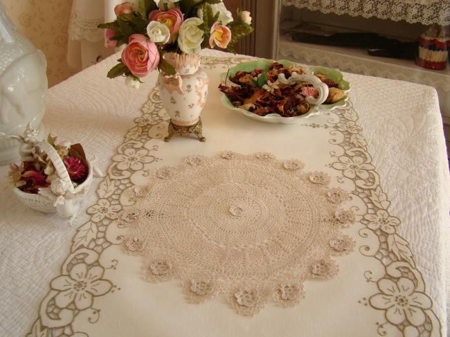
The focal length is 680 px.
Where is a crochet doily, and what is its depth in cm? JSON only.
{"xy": [238, 228], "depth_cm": 110.5}
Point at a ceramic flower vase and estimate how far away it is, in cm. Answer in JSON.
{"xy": [184, 94], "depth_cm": 125.0}
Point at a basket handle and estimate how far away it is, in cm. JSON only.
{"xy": [57, 164], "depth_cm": 106.5}
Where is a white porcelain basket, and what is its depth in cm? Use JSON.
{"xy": [52, 200], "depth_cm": 108.6}
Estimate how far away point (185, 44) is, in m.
1.15
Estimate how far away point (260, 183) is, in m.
1.20
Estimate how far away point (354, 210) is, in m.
1.14
